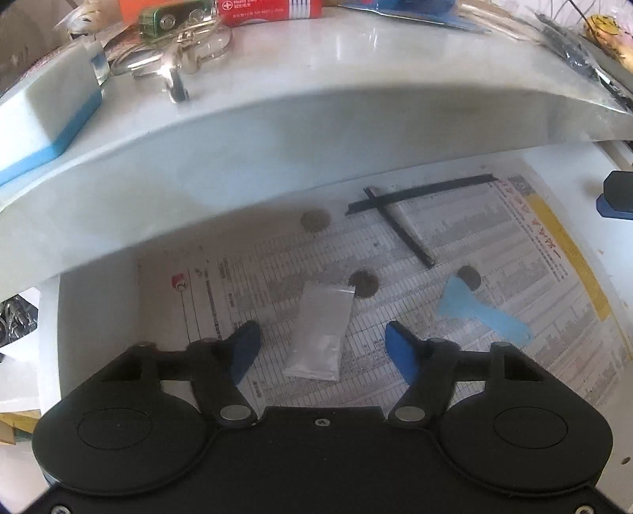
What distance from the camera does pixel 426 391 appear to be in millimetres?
68

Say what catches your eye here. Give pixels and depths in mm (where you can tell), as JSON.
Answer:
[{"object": "small clear sachet", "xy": [318, 332]}, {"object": "pale worktop", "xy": [317, 118], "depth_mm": 63}, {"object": "light blue plastic scraper", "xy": [479, 312], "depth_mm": 173}, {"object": "drawer", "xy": [94, 316], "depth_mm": 112}, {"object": "coin", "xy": [362, 283], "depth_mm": 185}, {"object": "key ring", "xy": [178, 59]}]

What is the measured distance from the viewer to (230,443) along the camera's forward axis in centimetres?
5.2

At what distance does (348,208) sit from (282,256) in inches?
2.39

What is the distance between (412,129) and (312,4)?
0.268 feet

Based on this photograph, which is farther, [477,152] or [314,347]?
[314,347]

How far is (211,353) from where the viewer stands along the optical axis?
86 millimetres

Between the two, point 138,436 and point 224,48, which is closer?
point 138,436

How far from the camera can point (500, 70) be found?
7.9 cm

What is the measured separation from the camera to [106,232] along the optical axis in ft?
0.204

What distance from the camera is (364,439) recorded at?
5.4 centimetres

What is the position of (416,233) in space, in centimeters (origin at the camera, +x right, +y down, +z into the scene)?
(6.7, -1.6, 20.5)

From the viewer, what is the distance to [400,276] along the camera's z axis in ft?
0.613

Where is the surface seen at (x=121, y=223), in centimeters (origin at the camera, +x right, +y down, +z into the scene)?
(-5.1, -0.8, 6.3)

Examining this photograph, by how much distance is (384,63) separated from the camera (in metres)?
0.068

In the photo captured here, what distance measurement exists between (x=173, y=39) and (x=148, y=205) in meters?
0.080

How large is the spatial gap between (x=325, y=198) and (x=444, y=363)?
16.1cm

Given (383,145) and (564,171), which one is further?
(564,171)
